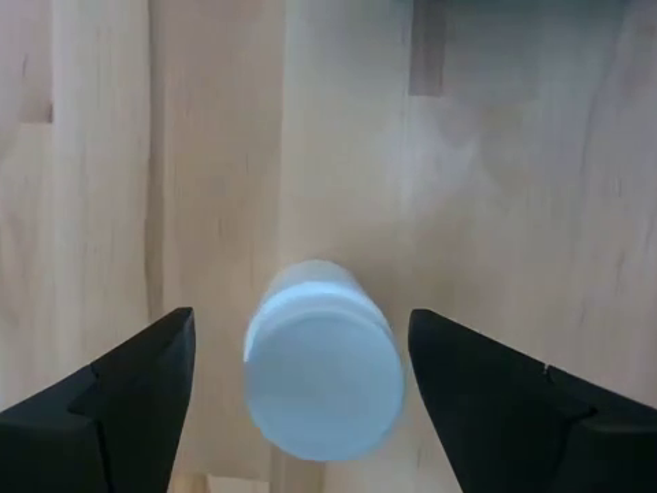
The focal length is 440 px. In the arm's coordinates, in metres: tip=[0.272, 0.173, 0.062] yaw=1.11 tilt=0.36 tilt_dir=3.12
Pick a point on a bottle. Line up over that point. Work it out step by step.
Bottle: at (325, 362)
Spot straight below the gripper: (304, 328)
Error right in the picture: about 0.006 m
Error up in the picture: about -0.005 m
Picture right, in the arm's axes = (cos(yaw), sin(yaw)) = (cos(1.11), sin(1.11)) = (0.445, 0.896)
Picture up, in the arm's axes = (-sin(yaw), cos(yaw)) = (-0.896, 0.445)
Move = error right * picture right + error up * picture up = 0.006 * (0.445, 0.896) + (-0.005) * (-0.896, 0.445) = (0.007, 0.003) m
Goal = tip + move = (0.272, 0.173) + (0.007, 0.003) = (0.279, 0.176) m
Distance to move = sqrt(0.007^2 + 0.003^2) = 0.008 m
Lined up to begin with (within 0.02 m)? 0.008 < 0.02, so yes
